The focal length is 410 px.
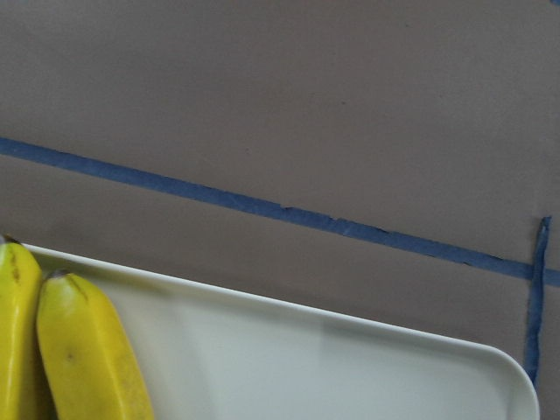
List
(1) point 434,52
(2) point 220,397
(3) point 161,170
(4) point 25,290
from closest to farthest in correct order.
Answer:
(4) point 25,290
(2) point 220,397
(3) point 161,170
(1) point 434,52

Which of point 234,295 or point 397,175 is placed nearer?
point 234,295

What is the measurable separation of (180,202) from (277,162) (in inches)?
2.52

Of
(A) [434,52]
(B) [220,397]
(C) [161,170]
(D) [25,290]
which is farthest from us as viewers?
(A) [434,52]

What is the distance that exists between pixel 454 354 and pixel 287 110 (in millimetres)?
178

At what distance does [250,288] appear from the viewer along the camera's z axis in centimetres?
23.4

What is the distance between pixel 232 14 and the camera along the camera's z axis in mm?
274

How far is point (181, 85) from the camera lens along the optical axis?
25.9 centimetres

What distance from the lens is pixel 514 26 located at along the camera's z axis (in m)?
0.295

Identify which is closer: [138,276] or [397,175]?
[138,276]

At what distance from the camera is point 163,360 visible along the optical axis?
0.220 m

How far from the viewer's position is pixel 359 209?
252mm

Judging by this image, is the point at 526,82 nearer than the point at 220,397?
No

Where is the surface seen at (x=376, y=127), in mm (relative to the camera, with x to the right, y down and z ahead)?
(63, -56, 266)

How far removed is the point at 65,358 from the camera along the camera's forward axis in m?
0.184

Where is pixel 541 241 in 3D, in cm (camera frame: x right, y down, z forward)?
(16.7, 1.9, 26.0)

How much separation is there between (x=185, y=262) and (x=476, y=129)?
208 millimetres

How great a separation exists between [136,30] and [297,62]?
10.7cm

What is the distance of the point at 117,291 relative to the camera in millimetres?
225

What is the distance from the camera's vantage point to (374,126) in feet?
0.872

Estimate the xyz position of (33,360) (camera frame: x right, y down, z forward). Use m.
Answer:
(-0.115, 0.069, 0.189)

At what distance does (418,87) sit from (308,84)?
0.248ft

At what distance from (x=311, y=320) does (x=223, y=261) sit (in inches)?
2.38
